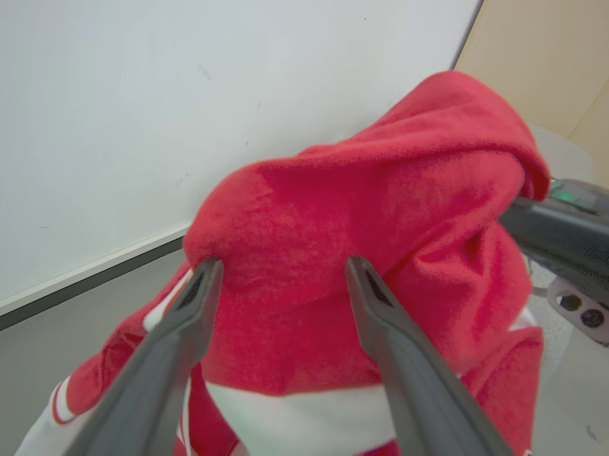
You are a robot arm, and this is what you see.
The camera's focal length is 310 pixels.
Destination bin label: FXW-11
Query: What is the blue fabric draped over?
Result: The fabric is red and white, not blue.
Query: Estimate how far from the lens the cloth at [353, 209] is.
Result: It's 11.0 cm away.
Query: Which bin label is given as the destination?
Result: FXW-11
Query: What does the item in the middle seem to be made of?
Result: It seems to be made of soft fabric.
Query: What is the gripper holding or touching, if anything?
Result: Possibly the fabric; contact isn't clear.
